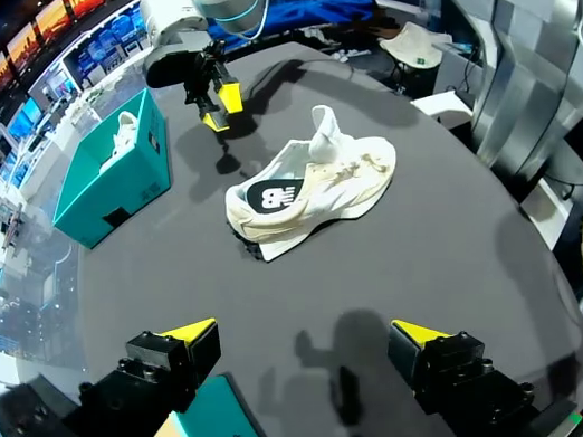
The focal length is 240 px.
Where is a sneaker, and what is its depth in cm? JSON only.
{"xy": [313, 186], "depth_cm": 28.5}
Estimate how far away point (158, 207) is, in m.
0.423
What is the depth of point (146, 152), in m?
0.360
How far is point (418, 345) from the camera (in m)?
0.081
